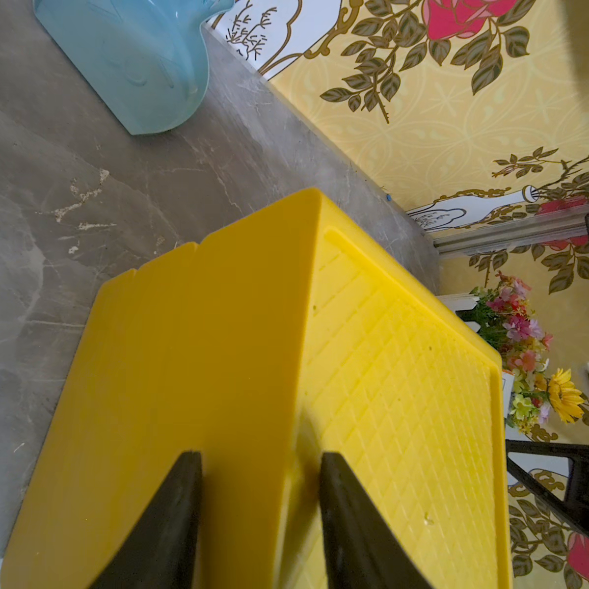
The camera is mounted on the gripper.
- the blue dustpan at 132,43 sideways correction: Left by 11 centimeters.
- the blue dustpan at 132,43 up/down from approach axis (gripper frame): Up by 14 centimeters.
